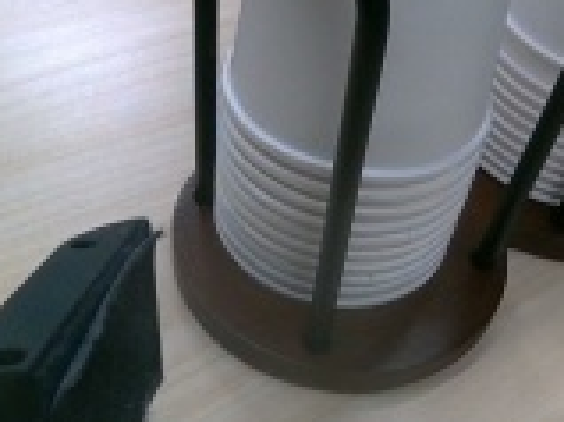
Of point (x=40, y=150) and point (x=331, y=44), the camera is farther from point (x=40, y=150).
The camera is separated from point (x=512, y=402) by 8.6 inches.
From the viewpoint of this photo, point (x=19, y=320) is 3.0 inches away.
